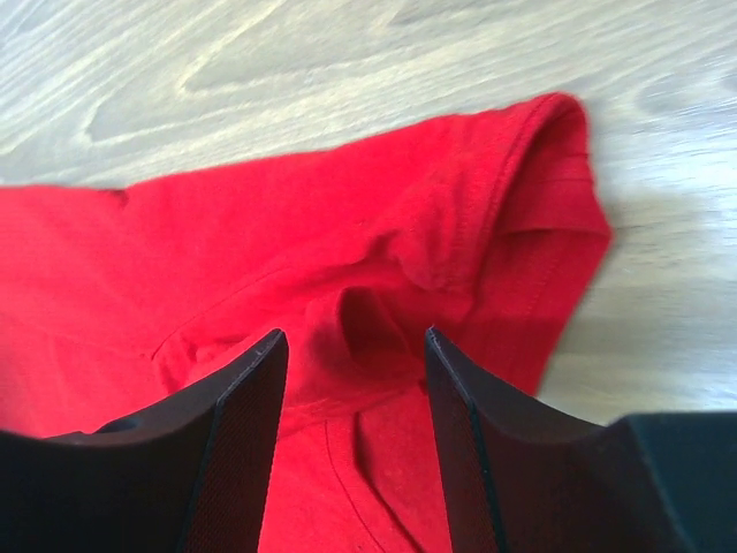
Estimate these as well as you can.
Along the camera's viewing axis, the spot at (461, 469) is 9 cm out.
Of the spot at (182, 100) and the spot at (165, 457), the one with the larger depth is the spot at (182, 100).
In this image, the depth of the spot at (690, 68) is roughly 13 cm.
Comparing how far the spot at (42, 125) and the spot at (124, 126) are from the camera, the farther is the spot at (42, 125).
